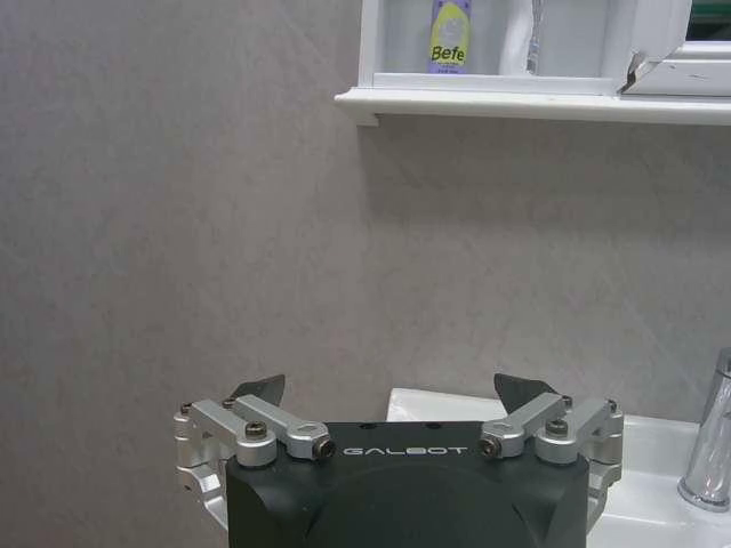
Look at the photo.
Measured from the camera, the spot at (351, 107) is 489 millimeters away.
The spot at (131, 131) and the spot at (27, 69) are 181 millimeters apart.
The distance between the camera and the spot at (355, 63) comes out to 585 millimeters.
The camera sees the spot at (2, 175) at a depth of 684 millimeters.
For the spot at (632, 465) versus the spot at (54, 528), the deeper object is the spot at (54, 528).
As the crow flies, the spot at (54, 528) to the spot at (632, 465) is 955 millimeters.
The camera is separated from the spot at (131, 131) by 644 millimeters.
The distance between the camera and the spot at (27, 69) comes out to 650 millimeters.
